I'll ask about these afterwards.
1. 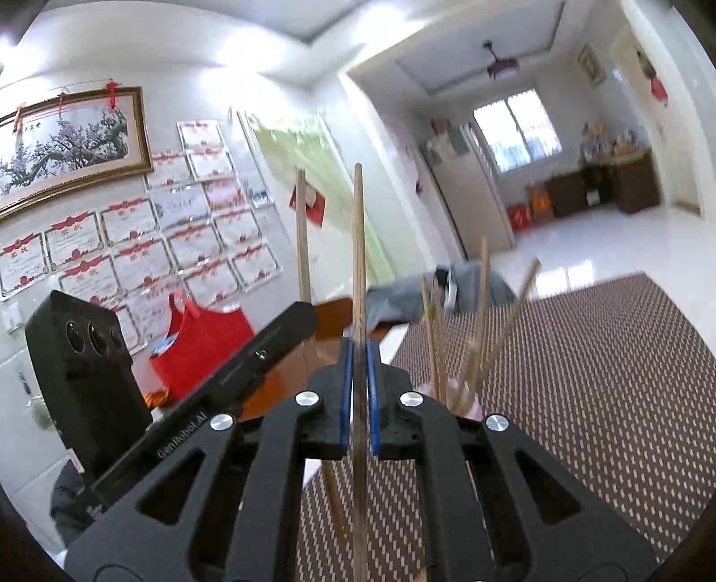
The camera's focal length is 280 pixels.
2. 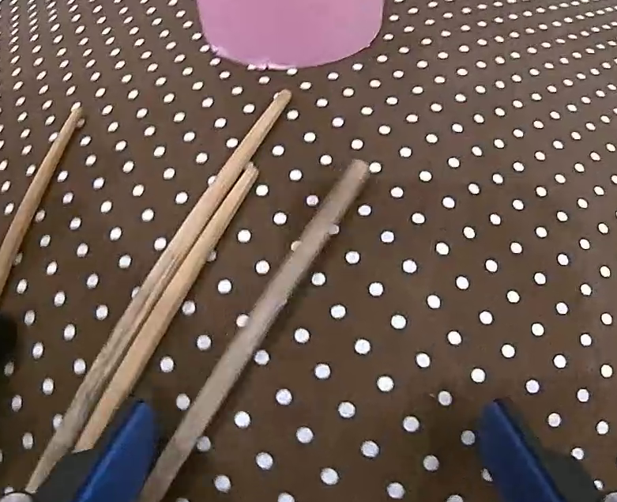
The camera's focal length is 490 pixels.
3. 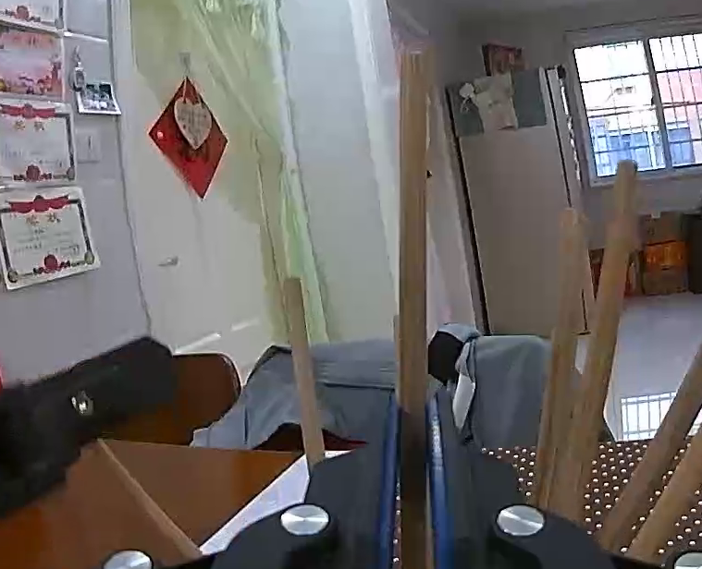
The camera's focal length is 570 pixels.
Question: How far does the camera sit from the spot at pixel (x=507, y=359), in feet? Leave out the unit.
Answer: 2.1

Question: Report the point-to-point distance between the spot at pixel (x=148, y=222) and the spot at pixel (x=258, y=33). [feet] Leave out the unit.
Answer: 3.3

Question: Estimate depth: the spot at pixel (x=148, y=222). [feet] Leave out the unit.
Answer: 5.0

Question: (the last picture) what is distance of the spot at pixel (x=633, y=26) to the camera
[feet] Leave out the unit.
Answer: 12.7

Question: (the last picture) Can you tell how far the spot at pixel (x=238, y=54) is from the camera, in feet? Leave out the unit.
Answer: 6.4

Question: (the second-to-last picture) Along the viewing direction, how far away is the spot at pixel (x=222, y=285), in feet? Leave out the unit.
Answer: 0.5

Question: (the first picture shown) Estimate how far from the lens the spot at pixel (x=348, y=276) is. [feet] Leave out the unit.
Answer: 7.2

